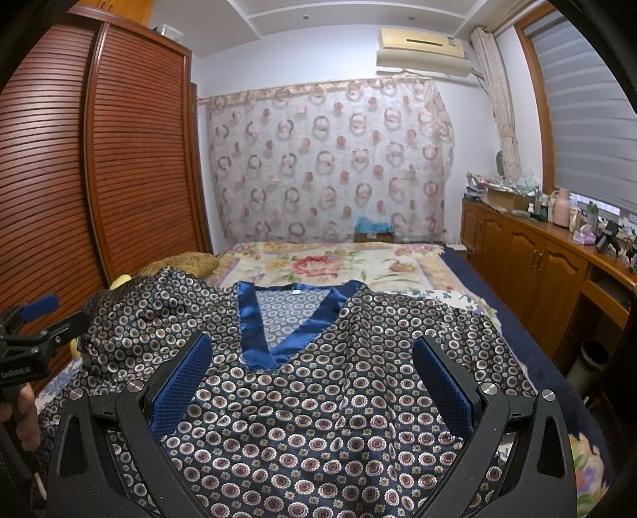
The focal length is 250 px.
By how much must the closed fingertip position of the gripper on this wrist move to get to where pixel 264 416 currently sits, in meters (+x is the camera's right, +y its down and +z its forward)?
(-0.048, 0.113, 0.074)

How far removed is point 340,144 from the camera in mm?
1936

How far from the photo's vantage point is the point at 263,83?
1780mm

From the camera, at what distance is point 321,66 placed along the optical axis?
1663mm

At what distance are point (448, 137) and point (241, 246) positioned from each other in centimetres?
198.0

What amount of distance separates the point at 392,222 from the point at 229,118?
71.40 inches

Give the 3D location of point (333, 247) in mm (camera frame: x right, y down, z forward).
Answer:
(136, -108, 1566)

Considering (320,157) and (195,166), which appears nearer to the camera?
(195,166)

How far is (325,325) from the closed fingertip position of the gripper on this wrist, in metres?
0.234

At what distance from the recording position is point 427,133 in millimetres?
1749

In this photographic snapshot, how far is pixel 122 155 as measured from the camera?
0.727 m

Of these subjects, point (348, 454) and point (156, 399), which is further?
point (348, 454)

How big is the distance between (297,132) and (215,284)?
6.078ft

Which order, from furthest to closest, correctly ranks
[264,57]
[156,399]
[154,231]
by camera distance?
1. [264,57]
2. [154,231]
3. [156,399]

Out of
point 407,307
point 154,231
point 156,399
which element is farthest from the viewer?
point 154,231

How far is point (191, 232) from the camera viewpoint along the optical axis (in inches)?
51.19

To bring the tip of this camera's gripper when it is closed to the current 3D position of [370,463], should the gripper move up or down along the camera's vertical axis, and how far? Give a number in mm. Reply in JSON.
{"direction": "down", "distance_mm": 121}

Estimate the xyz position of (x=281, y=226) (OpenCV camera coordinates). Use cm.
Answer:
(-28.8, -34.6, 225.7)

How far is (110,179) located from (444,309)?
1151 mm

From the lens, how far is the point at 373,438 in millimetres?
164

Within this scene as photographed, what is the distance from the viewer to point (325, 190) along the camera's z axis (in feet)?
6.881

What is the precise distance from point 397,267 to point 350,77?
172.6 centimetres

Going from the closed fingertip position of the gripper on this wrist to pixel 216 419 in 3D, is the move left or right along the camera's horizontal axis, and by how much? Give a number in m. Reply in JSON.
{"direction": "left", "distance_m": 0.101}

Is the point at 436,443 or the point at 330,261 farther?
the point at 330,261

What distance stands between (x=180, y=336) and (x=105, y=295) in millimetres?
182

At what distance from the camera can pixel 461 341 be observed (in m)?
0.278

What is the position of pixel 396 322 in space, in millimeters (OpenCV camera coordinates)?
(127, 87, 347)
